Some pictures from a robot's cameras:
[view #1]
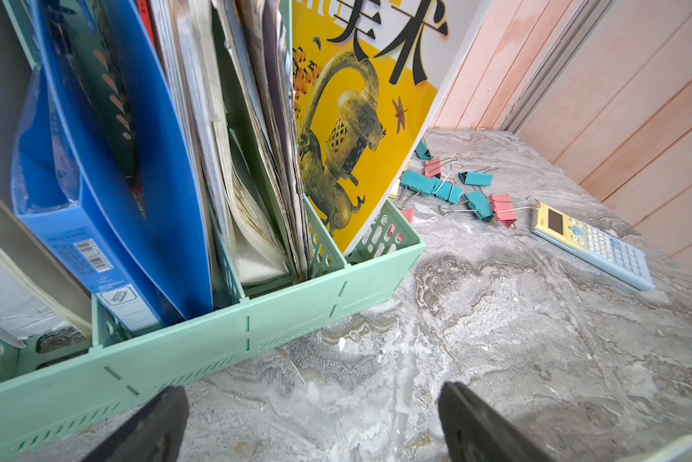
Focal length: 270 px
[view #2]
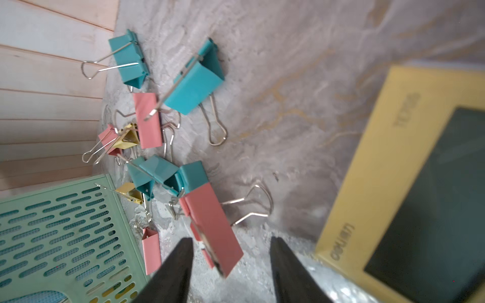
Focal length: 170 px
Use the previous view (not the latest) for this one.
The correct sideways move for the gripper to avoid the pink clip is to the left.
